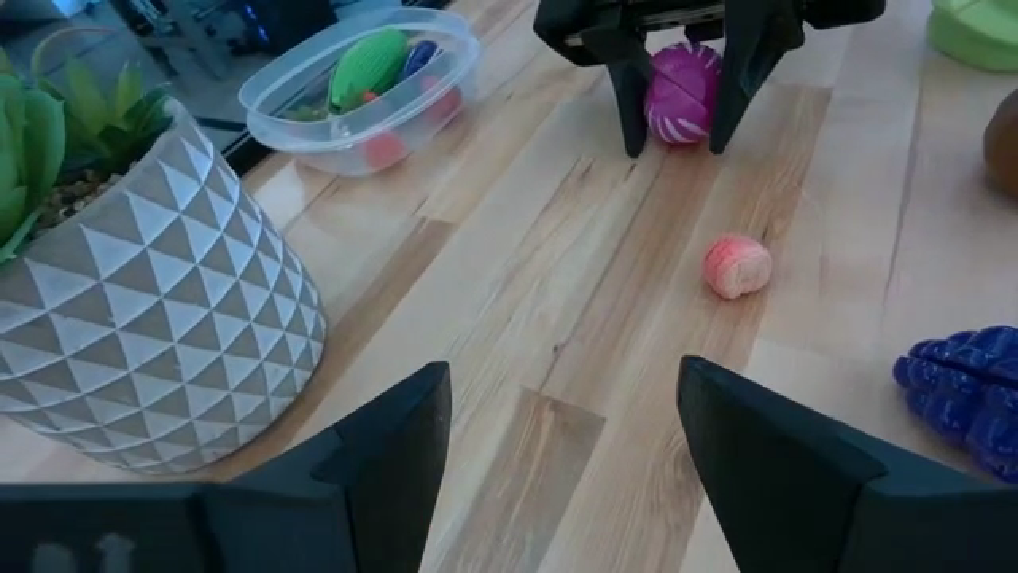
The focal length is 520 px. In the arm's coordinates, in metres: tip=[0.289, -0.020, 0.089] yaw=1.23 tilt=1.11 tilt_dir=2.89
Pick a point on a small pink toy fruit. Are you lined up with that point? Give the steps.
Small pink toy fruit: pixel (737, 261)
Going straight down, the gripper lands at: (593, 541)
Gap right in the picture ≈ 0.075 m
Gap up in the picture ≈ 0.101 m
Picture right, in the arm's axes = (cos(yaw), sin(yaw)) = (cos(1.23), sin(1.23)) = (0.334, 0.942)
Picture up, in the arm's axes = (-sin(yaw), cos(yaw)) = (-0.942, 0.334)
Move = gap right · picture right + gap up · picture up = 0.075 · (0.334, 0.942) + 0.101 · (-0.942, 0.334) = (-0.070, 0.104) m
Target = tip + move = (0.289, -0.020) + (-0.070, 0.104) = (0.219, 0.084) m
Distance to move = √((-0.070)² + 0.104²) = 0.125 m
Lined up (within 0.02 m)? 0.125 ≥ 0.02, so no
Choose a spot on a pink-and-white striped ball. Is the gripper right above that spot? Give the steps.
Pink-and-white striped ball: pixel (687, 62)
Going straight down, the gripper lands at: (593, 541)
Gap right in the picture ≈ 0.082 m
Gap up in the picture ≈ 0.231 m
Picture right, in the arm's axes = (cos(yaw), sin(yaw)) = (cos(1.23), sin(1.23)) = (0.334, 0.942)
Picture up, in the arm's axes = (-sin(yaw), cos(yaw)) = (-0.942, 0.334)
Move = gap right · picture right + gap up · picture up = 0.082 · (0.334, 0.942) + 0.231 · (-0.942, 0.334) = (-0.190, 0.154) m
Target = tip + move = (0.289, -0.020) + (-0.190, 0.154) = (0.099, 0.134) m
Distance to move = √((-0.190)² + 0.154²) = 0.245 m
Lined up (within 0.02 m)? 0.245 ≥ 0.02, so no
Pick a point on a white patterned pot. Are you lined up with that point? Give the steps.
White patterned pot: pixel (164, 320)
Going straight down, the gripper lands at: (593, 541)
Gap right in the picture ≈ -0.147 m
Gap up in the picture ≈ 0.061 m
Picture right, in the arm's axes = (cos(yaw), sin(yaw)) = (cos(1.23), sin(1.23)) = (0.334, 0.942)
Picture up, in the arm's axes = (-sin(yaw), cos(yaw)) = (-0.942, 0.334)
Move = gap right · picture right + gap up · picture up = -0.147 · (0.334, 0.942) + 0.061 · (-0.942, 0.334) = (-0.107, -0.118) m
Target = tip + move = (0.289, -0.020) + (-0.107, -0.118) = (0.182, -0.138) m
Distance to move = √((-0.107)² + (-0.118)²) = 0.159 m
Lined up (within 0.02 m)? 0.159 ≥ 0.02, so no
